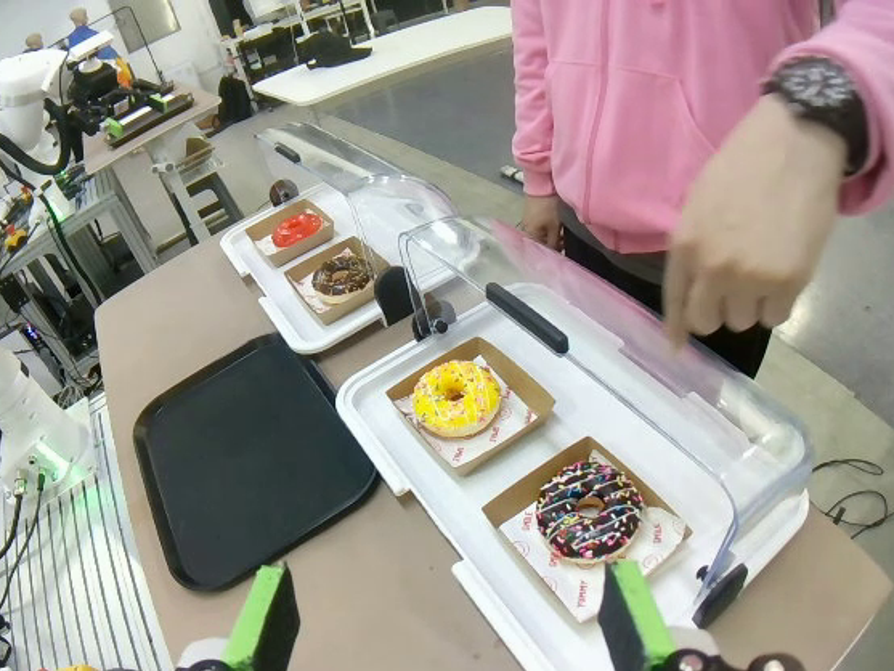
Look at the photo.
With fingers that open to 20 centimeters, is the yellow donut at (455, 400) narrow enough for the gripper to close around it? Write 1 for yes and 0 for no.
1
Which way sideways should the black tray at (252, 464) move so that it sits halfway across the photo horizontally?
Right
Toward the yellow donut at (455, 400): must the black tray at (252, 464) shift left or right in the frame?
Right
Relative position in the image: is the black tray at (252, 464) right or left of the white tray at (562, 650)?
Left
